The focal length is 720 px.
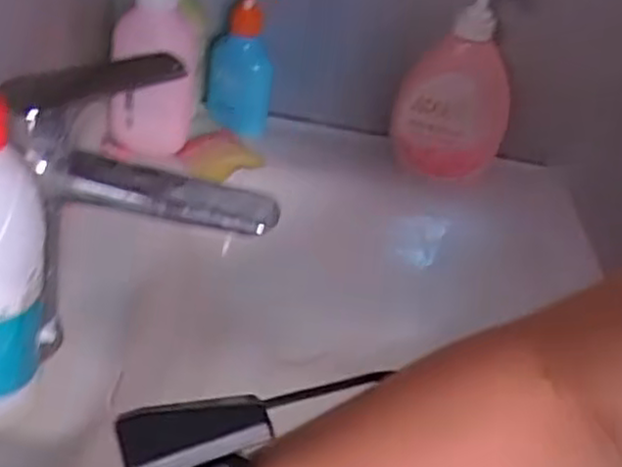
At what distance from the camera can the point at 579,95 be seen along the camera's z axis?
2.495ft

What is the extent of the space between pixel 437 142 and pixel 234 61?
226 mm

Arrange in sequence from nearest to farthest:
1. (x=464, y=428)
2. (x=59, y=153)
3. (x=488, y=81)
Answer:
1. (x=464, y=428)
2. (x=59, y=153)
3. (x=488, y=81)

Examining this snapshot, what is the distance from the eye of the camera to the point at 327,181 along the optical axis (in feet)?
2.468

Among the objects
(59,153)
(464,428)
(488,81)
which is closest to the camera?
(464,428)

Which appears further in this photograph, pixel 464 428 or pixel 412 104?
pixel 412 104

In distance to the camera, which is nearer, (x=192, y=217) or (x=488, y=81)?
(x=192, y=217)

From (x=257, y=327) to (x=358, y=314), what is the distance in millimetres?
105

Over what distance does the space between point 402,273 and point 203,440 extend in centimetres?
46.2

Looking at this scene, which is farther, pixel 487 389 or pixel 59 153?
pixel 59 153

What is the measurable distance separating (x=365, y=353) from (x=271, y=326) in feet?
0.322

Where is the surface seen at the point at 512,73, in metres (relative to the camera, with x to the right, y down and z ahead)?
(0.193, -0.157, 0.731)

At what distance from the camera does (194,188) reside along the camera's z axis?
0.407 metres

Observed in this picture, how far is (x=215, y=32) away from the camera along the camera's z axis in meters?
0.757

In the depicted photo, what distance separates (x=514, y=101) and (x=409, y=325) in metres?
0.245

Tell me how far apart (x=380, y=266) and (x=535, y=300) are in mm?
160

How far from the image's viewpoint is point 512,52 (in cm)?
72.8

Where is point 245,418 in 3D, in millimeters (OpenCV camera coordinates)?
(-31, 84, 331)

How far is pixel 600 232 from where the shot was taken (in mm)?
774

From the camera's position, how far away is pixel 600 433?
0.333 m

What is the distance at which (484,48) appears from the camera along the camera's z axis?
0.718 m

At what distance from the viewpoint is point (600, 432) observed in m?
0.333

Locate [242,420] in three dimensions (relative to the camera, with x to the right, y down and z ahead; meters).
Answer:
(-0.032, 0.085, 0.331)
